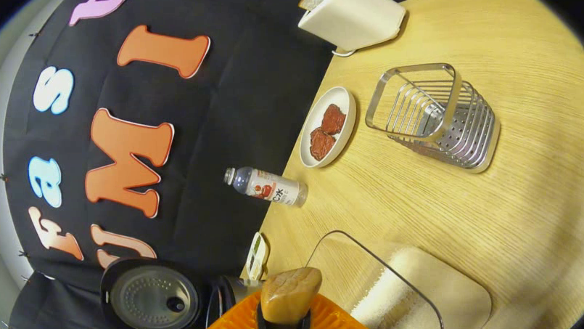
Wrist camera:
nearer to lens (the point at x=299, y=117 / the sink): no sink in this image
the point at x=120, y=100 camera distance (metres): 0.537
measured depth of the point at x=211, y=157 (metres): 0.677
small bottle pixel: x=264, y=185
cooker lid (x, y): x=153, y=298
